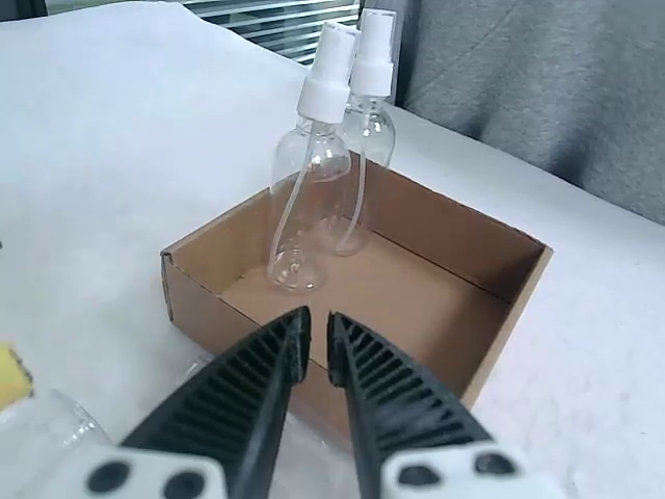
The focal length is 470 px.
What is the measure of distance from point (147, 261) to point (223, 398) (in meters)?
0.215

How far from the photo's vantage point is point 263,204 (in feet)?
0.926

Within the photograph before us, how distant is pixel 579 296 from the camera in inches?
12.73

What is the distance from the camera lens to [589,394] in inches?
10.29

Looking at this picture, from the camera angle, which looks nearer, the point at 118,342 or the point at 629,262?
the point at 118,342

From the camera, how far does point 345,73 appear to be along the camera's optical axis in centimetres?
22.5

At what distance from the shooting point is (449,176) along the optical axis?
1.399 feet

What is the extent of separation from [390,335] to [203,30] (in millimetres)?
510

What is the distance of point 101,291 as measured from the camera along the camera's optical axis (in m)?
0.264

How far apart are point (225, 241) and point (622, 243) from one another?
316 millimetres

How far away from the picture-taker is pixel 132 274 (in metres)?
0.277

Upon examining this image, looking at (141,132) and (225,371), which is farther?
(141,132)

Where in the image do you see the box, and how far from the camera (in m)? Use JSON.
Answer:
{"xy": [417, 281], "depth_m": 0.311}

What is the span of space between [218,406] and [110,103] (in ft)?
1.379

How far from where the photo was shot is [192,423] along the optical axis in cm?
9.0

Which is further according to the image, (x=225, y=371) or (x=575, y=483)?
(x=575, y=483)

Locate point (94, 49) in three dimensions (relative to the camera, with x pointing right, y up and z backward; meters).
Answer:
(-0.272, 0.220, -0.517)

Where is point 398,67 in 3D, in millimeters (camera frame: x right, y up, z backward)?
(64, 207, -532)
